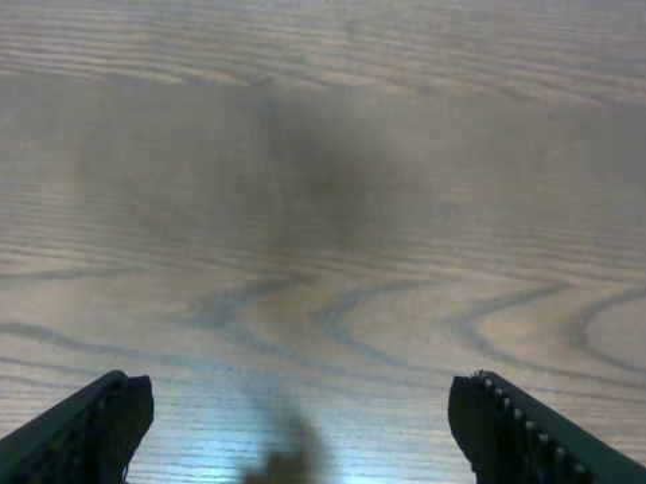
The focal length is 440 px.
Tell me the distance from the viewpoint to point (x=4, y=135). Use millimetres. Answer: 381 mm
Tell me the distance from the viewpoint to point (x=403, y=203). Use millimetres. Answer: 391 mm
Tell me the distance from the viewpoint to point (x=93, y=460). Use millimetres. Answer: 79 mm
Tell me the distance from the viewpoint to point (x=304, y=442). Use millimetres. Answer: 331 mm
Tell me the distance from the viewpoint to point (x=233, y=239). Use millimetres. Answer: 370 mm
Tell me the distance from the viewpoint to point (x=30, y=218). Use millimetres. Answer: 362 mm
